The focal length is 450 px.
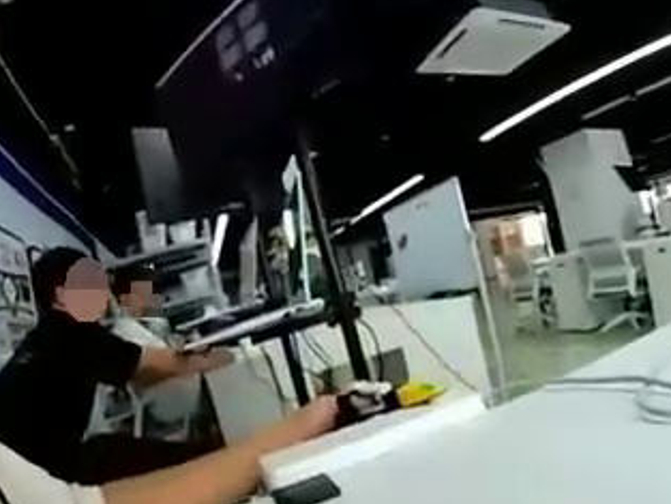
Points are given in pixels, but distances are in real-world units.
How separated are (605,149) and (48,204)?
658.5 centimetres

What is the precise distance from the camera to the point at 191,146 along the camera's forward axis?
1117mm

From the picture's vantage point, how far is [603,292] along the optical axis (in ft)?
11.71

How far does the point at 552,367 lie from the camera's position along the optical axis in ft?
9.96

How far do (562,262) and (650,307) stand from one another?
0.98 metres

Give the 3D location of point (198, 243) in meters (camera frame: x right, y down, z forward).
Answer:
(-1.480, -0.128, 4.740)

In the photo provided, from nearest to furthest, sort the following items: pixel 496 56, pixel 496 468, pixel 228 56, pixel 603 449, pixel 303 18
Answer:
1. pixel 603 449
2. pixel 496 468
3. pixel 303 18
4. pixel 228 56
5. pixel 496 56

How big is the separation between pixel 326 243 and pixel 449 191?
1584mm

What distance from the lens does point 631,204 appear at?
16.983ft

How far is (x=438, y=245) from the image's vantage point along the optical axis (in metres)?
2.62

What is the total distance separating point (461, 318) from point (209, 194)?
1268 millimetres

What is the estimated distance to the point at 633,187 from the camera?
4046 millimetres

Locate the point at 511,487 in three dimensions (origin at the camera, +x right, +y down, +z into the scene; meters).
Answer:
(0.114, 0.153, 0.250)

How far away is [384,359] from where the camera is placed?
1831 millimetres

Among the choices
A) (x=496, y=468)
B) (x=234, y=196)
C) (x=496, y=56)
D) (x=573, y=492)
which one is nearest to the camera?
(x=573, y=492)

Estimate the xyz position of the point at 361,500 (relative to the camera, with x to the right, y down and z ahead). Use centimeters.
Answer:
(1.6, 18.0, 29.4)

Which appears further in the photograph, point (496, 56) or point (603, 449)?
point (496, 56)

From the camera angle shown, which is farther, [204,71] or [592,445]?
[204,71]

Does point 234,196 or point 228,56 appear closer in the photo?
point 228,56

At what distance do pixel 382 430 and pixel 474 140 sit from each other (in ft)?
17.82

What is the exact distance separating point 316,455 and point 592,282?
4076 millimetres

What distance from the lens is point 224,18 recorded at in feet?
3.13

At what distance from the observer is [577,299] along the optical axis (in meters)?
3.91
